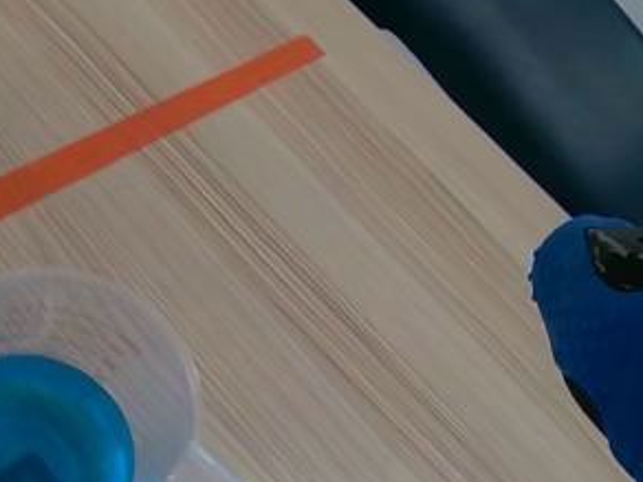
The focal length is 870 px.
Prompt: Distance of point (516, 287) from the lens, in inches?
Response: Close to 20.7 inches.

Prompt: Distance of point (265, 421) from the lens, in inches?
Response: Close to 15.7 inches.

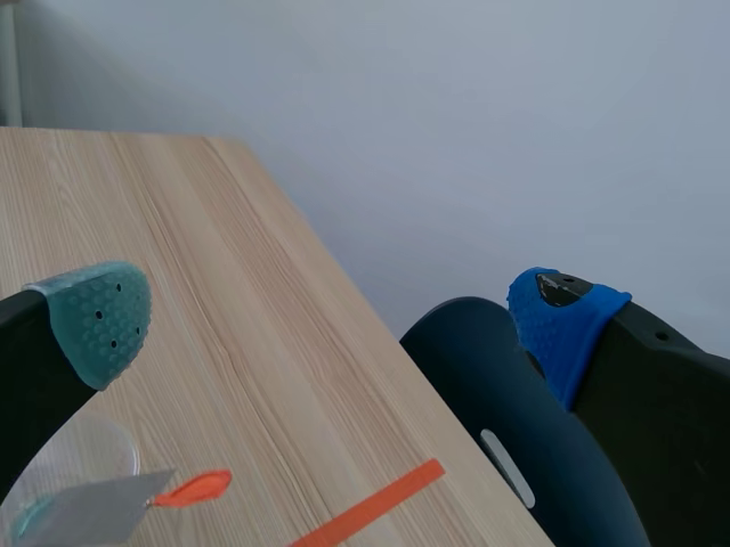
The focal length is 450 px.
Prompt: Distance of point (382, 350) from the lens, in inches?
Response: Close to 22.7 inches.

Prompt: Distance of point (668, 498) from the lens, in inches?
Response: Close to 2.9 inches.

